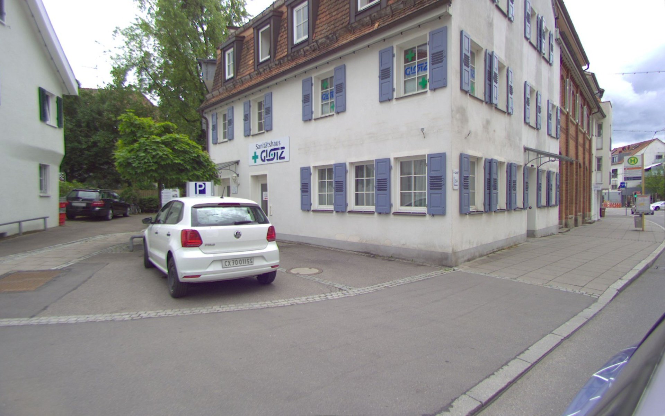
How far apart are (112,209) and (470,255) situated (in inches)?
676

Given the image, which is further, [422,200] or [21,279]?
[422,200]

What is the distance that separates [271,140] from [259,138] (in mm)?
771

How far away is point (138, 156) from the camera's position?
868cm

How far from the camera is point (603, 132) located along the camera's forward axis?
1213 inches

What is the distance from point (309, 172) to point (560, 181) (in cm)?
1083

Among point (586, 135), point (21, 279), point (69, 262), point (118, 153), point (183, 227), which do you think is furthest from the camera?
point (586, 135)

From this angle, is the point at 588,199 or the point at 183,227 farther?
the point at 588,199

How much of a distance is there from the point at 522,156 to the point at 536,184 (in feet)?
6.88

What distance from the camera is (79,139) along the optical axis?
24366 mm

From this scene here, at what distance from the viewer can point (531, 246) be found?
10039 mm

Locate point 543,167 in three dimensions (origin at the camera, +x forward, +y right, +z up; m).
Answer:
(13.00, 8.17, 1.33)

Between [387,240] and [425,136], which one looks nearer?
[425,136]

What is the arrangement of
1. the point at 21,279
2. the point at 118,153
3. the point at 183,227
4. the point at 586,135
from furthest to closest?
the point at 586,135 > the point at 118,153 > the point at 21,279 > the point at 183,227

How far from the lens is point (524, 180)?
11.1m

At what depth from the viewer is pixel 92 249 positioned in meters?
8.80

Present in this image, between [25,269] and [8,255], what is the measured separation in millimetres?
1922

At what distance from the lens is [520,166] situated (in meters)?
11.2

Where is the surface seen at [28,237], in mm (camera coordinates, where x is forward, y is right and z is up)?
(10593, -9216, -988)

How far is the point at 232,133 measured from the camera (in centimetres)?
1398

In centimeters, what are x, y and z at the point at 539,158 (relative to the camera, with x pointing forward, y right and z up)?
(1230, 757, 156)

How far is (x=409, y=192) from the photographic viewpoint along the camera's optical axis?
8.77 metres

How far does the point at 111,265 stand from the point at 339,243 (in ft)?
18.4
